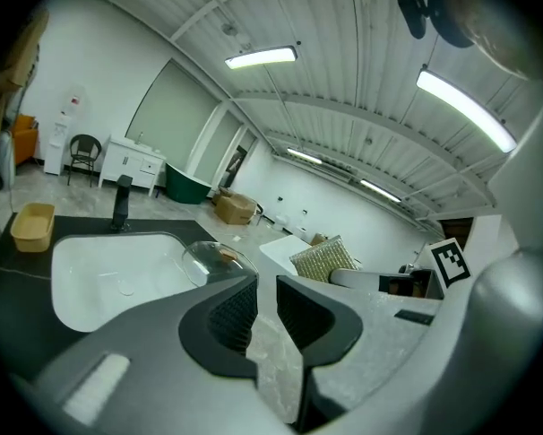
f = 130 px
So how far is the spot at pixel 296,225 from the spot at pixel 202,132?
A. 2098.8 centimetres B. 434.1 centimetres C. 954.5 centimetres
B. 434.1 centimetres

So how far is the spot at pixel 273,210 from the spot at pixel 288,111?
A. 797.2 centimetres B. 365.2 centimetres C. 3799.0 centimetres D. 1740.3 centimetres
B. 365.2 centimetres

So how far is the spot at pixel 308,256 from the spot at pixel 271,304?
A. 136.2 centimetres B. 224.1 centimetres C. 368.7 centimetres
A. 136.2 centimetres

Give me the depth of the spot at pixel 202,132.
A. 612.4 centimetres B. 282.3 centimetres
B. 282.3 centimetres

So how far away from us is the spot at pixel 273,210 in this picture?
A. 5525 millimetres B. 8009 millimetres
A. 5525 millimetres

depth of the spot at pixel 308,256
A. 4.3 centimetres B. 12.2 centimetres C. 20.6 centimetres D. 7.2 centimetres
C. 20.6 centimetres

